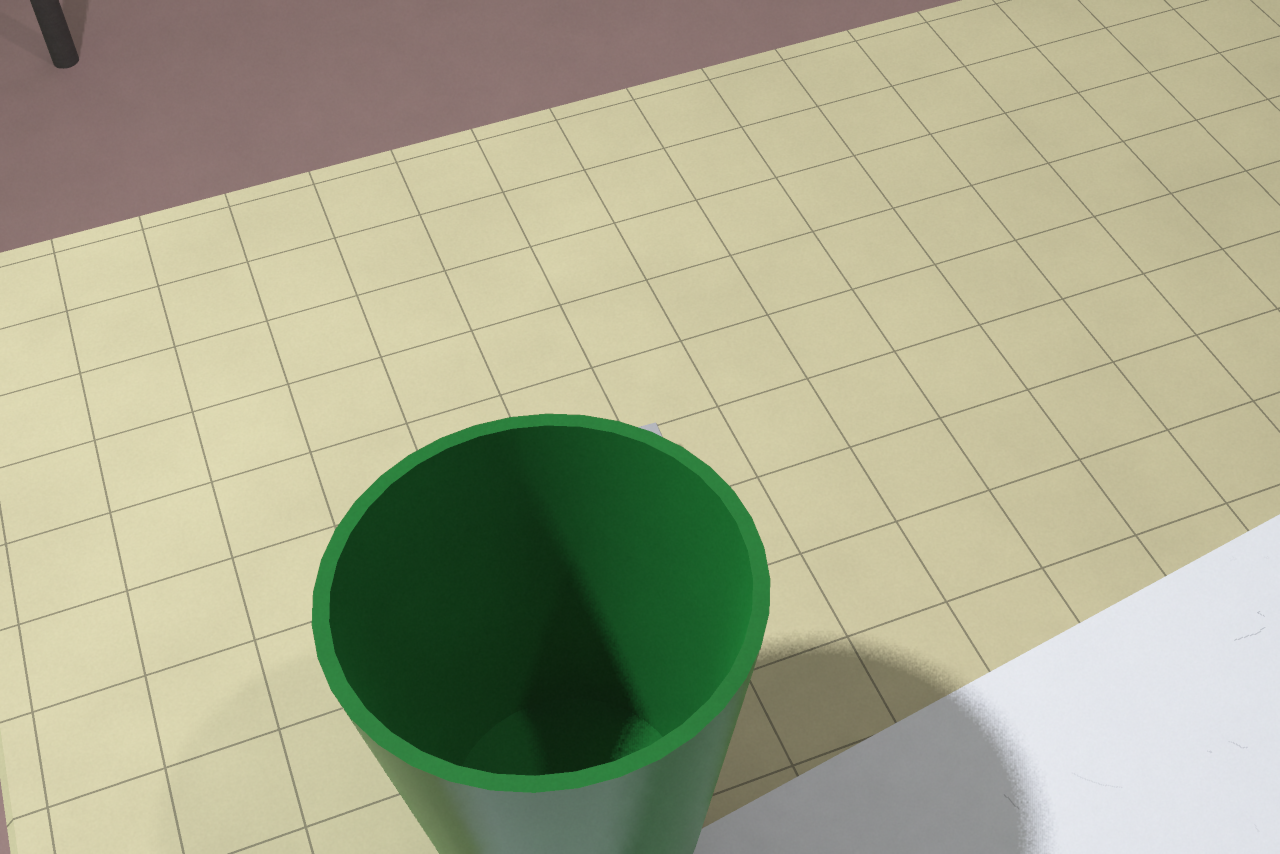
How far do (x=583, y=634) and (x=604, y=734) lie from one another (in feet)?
0.08

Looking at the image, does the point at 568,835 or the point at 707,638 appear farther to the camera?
the point at 707,638

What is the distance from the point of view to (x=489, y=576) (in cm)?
32.6

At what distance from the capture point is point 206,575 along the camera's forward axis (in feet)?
1.27

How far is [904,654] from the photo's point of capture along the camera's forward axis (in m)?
0.37

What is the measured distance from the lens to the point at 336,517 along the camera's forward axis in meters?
0.40

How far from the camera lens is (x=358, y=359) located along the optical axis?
0.43 meters

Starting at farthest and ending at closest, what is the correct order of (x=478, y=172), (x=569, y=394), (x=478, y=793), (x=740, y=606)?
1. (x=478, y=172)
2. (x=569, y=394)
3. (x=740, y=606)
4. (x=478, y=793)

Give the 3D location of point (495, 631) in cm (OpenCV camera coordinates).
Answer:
(-3.0, 4.3, 33.6)

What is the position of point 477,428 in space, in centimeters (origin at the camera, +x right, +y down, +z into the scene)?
(-3.1, 0.0, 30.4)

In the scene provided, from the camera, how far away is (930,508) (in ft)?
1.29

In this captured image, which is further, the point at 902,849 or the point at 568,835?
the point at 902,849

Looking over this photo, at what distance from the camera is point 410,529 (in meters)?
0.30

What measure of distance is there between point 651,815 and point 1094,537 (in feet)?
0.52

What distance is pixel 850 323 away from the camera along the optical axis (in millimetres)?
435

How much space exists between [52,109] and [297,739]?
151.8 centimetres

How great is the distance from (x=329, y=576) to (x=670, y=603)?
7.3 cm
